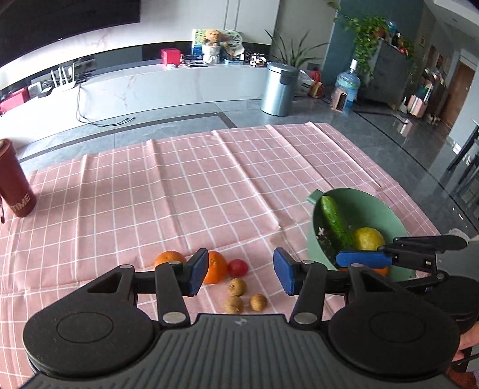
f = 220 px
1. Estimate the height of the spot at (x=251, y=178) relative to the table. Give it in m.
0.000
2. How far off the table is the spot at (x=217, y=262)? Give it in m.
0.035
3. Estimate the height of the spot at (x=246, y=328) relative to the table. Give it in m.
0.240
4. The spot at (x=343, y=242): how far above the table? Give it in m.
0.054
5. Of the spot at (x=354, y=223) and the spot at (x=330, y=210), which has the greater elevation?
spot at (x=330, y=210)
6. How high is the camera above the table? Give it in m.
0.305
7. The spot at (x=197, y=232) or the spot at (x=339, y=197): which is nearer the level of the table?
spot at (x=197, y=232)
